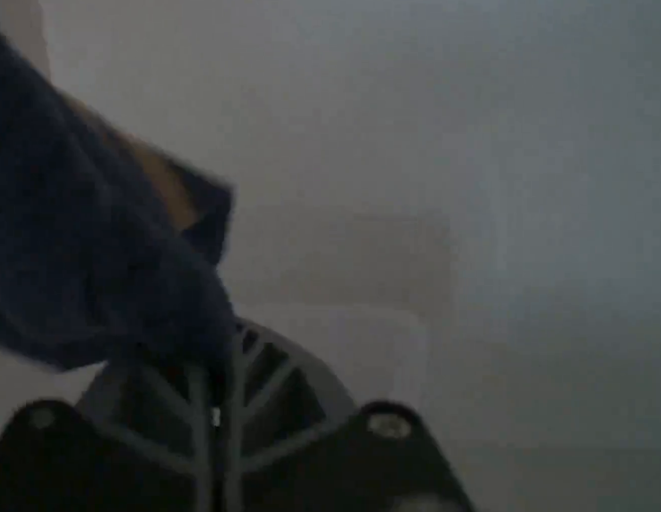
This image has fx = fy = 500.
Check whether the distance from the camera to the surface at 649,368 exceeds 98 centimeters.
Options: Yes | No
No
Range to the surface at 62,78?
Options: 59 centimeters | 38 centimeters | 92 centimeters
59 centimeters
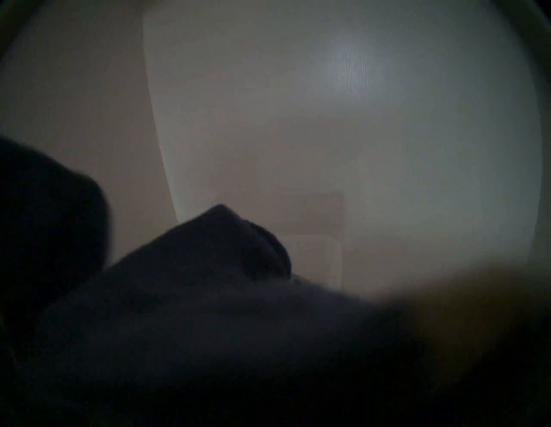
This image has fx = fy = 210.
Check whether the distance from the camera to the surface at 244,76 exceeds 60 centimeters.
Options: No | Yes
No
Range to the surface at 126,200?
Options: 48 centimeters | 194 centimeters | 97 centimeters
48 centimeters
